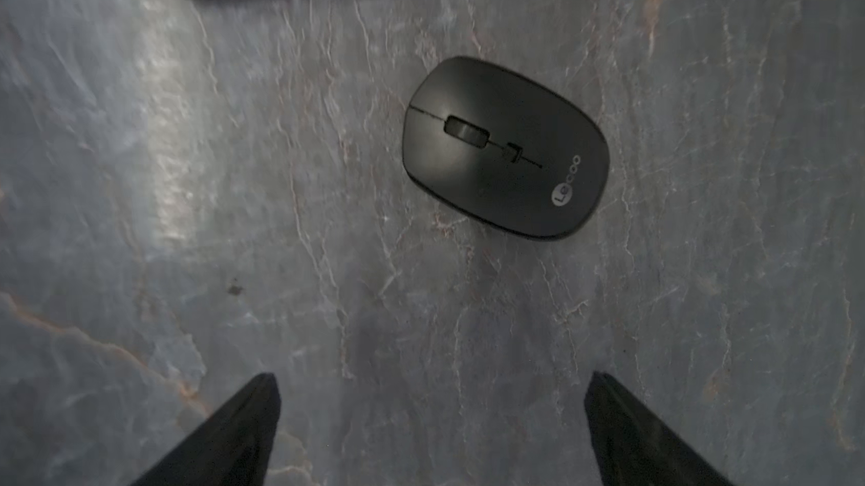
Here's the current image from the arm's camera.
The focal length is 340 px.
Q1. How far away is the mouse from the hand's fingertips, in centimeters? Roughly is fine. Format: JSON
A1. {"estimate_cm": 10}

